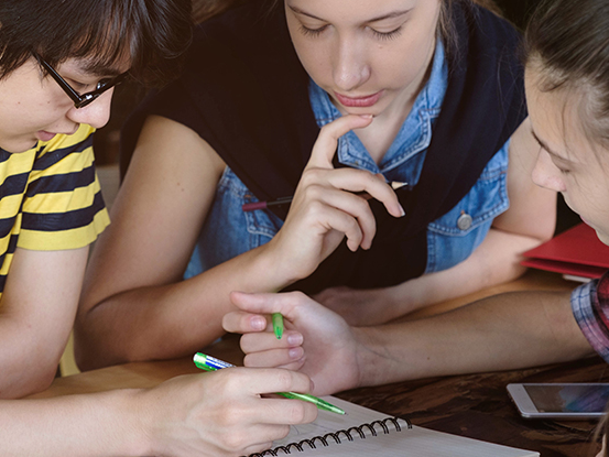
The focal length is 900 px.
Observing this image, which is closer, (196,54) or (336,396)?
(336,396)

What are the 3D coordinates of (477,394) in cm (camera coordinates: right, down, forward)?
(21, 21, 114)

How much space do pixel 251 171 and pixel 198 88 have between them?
0.14 m

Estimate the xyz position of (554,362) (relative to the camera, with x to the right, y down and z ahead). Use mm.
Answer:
(333, 179, 1228)

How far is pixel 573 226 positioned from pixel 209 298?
2.61ft

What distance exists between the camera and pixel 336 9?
114 cm

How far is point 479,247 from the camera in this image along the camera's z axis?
149 centimetres

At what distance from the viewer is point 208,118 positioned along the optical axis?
131 centimetres

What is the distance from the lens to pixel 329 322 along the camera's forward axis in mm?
1145

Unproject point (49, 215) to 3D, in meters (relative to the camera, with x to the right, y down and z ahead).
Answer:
(-0.34, -0.02, 1.18)

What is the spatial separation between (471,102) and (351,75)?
11.5 inches

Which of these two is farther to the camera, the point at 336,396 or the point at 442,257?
the point at 442,257

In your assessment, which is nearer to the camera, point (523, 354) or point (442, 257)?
point (523, 354)

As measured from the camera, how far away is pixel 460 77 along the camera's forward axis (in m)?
1.42

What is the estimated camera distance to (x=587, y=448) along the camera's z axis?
1011 millimetres

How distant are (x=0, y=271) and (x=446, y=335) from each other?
23.8 inches

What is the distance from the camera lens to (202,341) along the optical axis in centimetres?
123

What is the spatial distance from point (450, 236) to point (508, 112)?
0.22 m

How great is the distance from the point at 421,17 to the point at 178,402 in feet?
1.99

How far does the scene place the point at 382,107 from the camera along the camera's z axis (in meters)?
1.32

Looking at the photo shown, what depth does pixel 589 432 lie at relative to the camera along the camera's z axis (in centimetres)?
105
